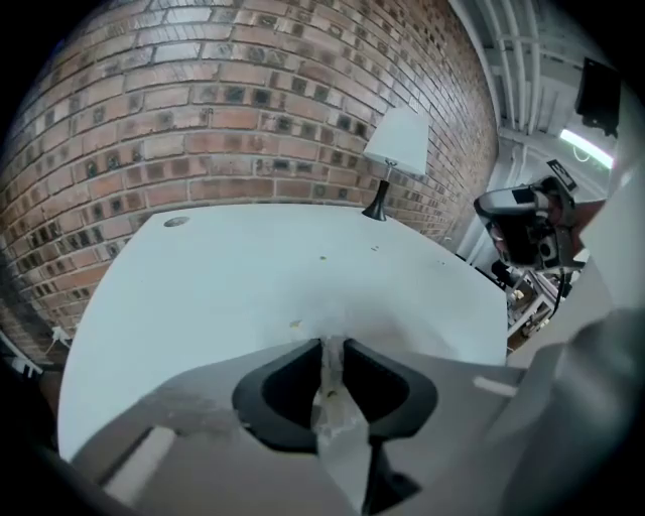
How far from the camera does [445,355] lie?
0.13 metres

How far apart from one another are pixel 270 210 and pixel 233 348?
358mm

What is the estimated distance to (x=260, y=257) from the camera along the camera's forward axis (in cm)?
21.3

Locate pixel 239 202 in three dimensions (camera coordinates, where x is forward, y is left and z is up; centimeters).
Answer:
(38.9, 25.6, 17.5)

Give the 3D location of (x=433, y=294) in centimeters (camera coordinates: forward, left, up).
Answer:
(22.1, -17.6, -5.4)

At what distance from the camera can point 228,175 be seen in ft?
1.09

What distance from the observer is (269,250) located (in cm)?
23.3

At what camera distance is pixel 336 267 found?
0.23 meters

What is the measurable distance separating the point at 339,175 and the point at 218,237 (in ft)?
1.46

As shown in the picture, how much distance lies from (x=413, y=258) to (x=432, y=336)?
0.20 meters

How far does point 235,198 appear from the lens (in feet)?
1.23

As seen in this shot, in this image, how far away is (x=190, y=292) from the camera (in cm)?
13.7

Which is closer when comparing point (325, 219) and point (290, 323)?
point (290, 323)

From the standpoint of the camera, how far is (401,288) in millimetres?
219

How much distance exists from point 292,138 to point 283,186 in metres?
0.14

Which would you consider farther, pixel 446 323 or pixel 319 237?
pixel 319 237

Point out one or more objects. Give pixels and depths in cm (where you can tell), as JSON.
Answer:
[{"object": "white rectangular table", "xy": [202, 282], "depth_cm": 15.2}, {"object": "crumpled white tissue", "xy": [331, 400]}, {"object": "red brick wall", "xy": [251, 102]}, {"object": "white-shaded lamp", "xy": [397, 147], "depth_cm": 34.7}]

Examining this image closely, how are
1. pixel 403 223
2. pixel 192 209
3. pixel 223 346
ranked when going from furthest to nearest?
pixel 403 223, pixel 192 209, pixel 223 346
